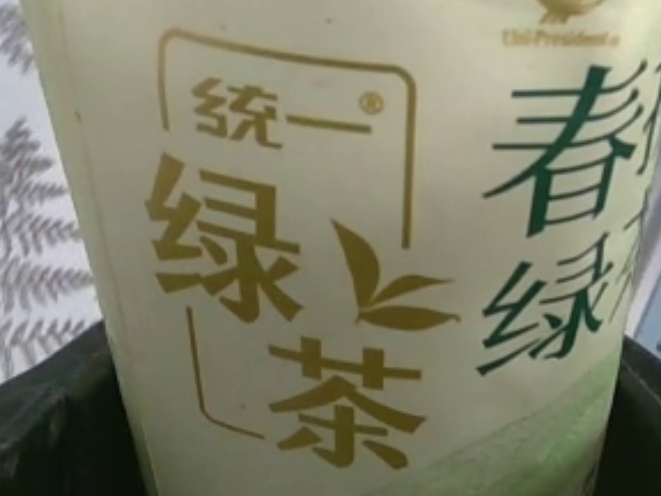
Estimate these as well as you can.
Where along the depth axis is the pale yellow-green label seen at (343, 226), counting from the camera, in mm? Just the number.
69
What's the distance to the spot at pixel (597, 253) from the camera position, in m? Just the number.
0.075
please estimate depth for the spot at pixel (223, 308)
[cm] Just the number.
7.8
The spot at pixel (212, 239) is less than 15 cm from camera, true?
Yes
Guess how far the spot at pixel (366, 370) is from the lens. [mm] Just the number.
77
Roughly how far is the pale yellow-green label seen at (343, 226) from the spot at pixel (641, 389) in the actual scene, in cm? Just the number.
4.9
